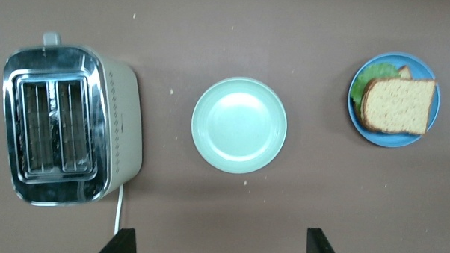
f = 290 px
Operator: I want to touch the toaster. How should I move, in my own frame? Reply in plain English.
Robot: Move the gripper 0.265m left, 0.034m up and 0.301m forward.
